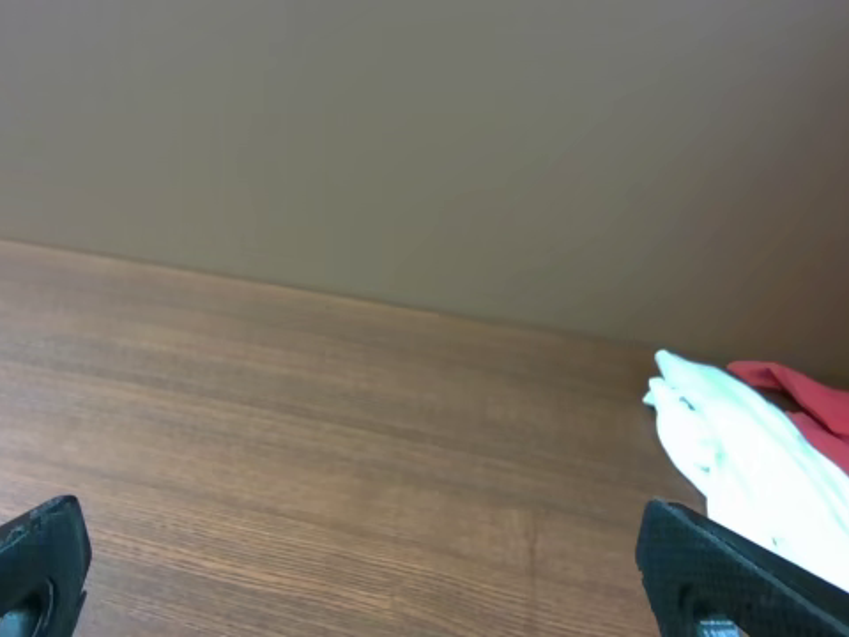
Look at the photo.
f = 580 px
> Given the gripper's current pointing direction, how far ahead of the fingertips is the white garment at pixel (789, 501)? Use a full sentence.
Looking down the gripper's axis, the fingertips are behind the white garment by 0.217 m.
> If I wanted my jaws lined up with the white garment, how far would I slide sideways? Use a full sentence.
To be in line with the white garment, the fingertips should slide 0.267 m to the right.
